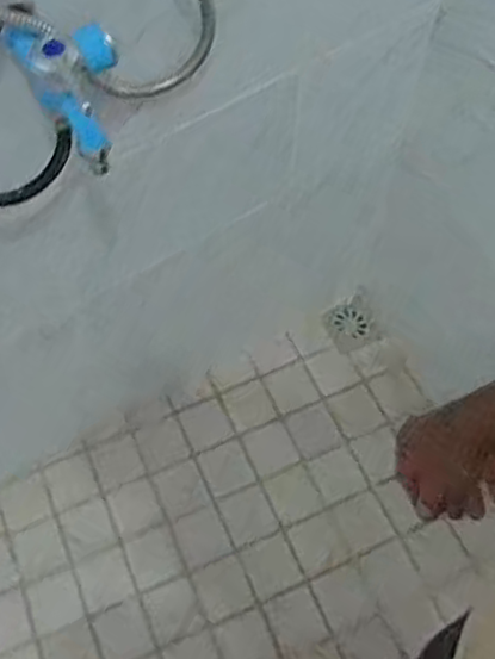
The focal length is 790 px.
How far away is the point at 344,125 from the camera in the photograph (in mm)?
890

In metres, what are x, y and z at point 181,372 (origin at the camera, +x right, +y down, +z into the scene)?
(-0.101, 0.062, 1.221)

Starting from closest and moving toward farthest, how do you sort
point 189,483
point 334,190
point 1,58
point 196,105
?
1. point 1,58
2. point 196,105
3. point 334,190
4. point 189,483

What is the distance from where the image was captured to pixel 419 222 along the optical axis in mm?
982

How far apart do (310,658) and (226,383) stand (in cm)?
37.8

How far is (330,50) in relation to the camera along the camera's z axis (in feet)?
2.620

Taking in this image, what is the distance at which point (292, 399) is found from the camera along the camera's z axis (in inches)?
48.75

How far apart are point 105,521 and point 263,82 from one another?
68.7 cm

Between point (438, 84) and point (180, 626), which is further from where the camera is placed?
point (180, 626)

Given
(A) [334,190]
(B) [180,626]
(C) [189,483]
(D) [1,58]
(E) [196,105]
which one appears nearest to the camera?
(D) [1,58]

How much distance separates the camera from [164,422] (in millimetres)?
1240

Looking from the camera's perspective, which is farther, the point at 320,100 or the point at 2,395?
the point at 2,395

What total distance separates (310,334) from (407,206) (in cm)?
35.3

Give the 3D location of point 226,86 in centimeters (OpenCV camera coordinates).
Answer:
(-2.2, -25.6, 80.9)

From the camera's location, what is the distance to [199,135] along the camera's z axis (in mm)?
859

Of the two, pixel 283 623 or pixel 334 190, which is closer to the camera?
pixel 334 190

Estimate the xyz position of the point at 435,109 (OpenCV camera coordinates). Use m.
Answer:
(0.203, -0.239, 0.853)

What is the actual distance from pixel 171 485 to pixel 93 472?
117 mm

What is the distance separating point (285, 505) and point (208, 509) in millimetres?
115

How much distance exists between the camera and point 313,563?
1164 millimetres

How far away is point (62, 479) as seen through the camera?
3.921ft

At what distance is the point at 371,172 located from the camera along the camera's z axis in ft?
3.115

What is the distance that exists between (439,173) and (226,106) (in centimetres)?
25.8
